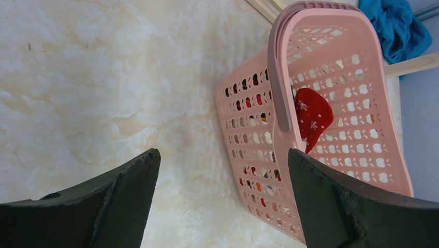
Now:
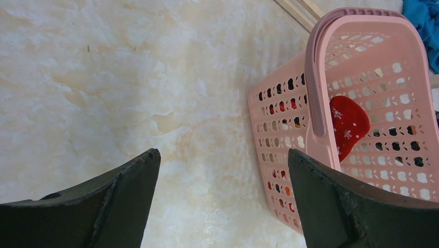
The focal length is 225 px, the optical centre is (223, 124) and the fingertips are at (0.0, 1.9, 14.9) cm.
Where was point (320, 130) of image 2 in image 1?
[285, 126]
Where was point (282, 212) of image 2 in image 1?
[255, 207]
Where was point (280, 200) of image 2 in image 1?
[252, 195]
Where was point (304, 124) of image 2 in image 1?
[270, 120]
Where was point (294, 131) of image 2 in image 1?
[261, 127]
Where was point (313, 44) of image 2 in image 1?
[274, 39]
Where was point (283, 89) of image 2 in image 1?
[249, 84]
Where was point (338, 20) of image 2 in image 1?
[299, 14]
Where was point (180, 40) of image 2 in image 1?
[139, 35]
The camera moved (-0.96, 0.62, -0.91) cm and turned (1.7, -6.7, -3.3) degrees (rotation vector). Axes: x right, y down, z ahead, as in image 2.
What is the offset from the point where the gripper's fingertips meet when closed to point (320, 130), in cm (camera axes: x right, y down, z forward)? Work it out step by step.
Match in image 1: (285, 126)
Lens distortion: small
Without the rotation = (285, 126) rotated by (-1.7, 6.7, 3.3) degrees = (314, 137)
Parallax in y = 137 − 130 = 7 px, too small to triangulate
Estimated depth ≈ 20.7 cm
Right of the camera = (x − centre x) × depth / focal length = (320 − 223) × 20.7 / 225 = 8.9 cm
Down from the camera = (y − centre y) × depth / focal length = (130 − 124) × 20.7 / 225 = 0.6 cm
From the fingertips = (right, down, depth) − fingertips = (8.9, 0.6, 20.7) − (0.0, 1.9, 14.9) = (8.9, -1.3, 5.8) cm
If I closed now, would that point be between the fingertips? no
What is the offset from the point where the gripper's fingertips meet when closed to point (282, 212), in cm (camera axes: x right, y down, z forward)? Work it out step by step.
Match in image 1: (255, 207)
Lens distortion: small
Without the rotation = (255, 207) rotated by (-1.7, 6.7, 3.3) degrees = (278, 219)
Parallax in y = 219 − 212 = 7 px, too small to triangulate
Estimated depth ≈ 31.7 cm
Right of the camera ≈ 8.5 cm
Down from the camera ≈ 12.6 cm
From the fingertips = (right, down, depth) − fingertips = (8.5, 12.6, 31.7) − (0.0, 1.9, 14.9) = (8.5, 10.7, 16.8) cm
If I closed now, would that point be between the fingertips? no
